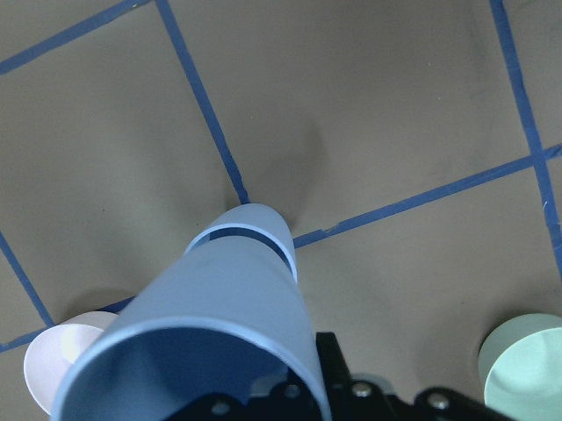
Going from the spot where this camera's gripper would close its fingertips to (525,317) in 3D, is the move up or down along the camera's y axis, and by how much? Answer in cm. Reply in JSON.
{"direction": "down", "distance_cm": 4.0}

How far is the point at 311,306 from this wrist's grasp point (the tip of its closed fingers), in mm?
232

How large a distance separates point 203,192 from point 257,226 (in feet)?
0.376

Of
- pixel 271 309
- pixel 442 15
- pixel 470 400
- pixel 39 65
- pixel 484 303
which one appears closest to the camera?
pixel 470 400

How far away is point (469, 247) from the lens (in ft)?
1.189

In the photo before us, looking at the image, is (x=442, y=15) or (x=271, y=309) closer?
(x=271, y=309)

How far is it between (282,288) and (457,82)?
25.2cm

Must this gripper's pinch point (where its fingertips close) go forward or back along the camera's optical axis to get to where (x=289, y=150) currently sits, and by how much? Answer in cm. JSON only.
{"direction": "forward", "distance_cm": 18.9}

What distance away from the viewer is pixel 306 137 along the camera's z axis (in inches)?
13.60

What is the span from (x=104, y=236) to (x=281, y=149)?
186 mm

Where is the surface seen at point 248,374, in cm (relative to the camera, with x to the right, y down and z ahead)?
(-1.5, 7.4, 18.3)

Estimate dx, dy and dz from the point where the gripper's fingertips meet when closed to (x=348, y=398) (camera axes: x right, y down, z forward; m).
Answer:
(0.006, -0.007, -0.051)

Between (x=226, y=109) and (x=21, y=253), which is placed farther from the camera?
(x=21, y=253)

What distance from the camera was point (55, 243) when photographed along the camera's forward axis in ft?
1.276

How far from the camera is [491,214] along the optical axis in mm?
353

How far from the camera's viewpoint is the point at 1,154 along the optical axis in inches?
14.51

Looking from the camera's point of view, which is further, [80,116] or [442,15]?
[80,116]

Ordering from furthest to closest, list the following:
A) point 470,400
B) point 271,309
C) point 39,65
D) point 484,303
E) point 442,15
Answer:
point 484,303, point 39,65, point 442,15, point 271,309, point 470,400

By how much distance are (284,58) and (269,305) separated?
246 millimetres

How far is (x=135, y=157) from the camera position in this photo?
1.183 ft

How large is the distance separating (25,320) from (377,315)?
35.4 centimetres

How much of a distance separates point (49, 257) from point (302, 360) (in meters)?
0.357

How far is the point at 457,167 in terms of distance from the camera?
34.4cm

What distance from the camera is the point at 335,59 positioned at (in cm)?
32.7

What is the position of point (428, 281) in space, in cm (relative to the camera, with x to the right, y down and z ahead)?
(13.4, 6.5, 37.4)

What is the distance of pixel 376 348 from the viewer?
39.7 centimetres

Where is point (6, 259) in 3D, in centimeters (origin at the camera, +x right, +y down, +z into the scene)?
(-27.0, 4.8, 39.8)
